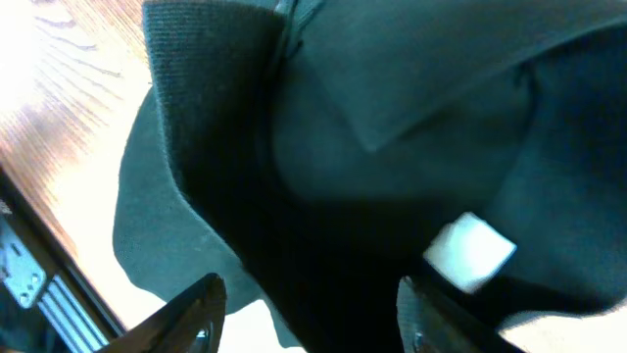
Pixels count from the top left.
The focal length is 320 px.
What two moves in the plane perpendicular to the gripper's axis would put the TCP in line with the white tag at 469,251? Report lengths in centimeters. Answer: right by 7.8 / down by 2.7
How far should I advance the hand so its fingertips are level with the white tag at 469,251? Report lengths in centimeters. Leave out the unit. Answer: 5.4
